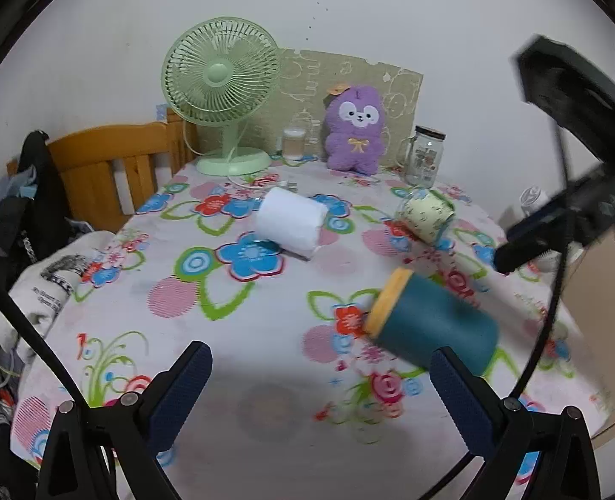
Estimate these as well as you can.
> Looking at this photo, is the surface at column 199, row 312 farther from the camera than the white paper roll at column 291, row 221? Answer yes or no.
No
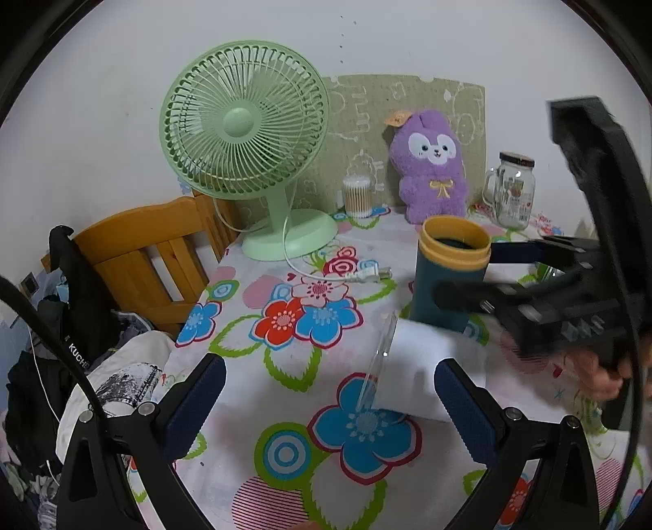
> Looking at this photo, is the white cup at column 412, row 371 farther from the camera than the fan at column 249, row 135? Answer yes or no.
No
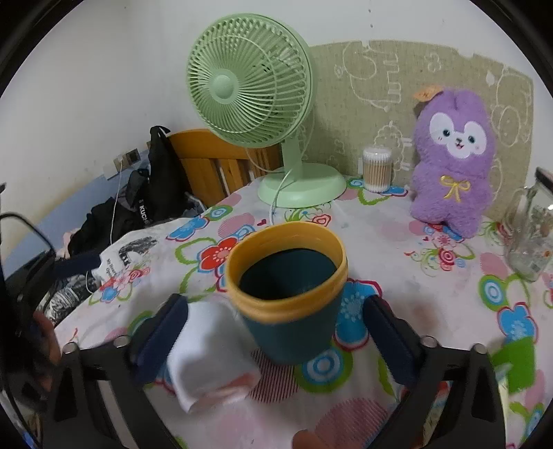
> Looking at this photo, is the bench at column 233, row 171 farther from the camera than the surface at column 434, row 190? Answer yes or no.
Yes
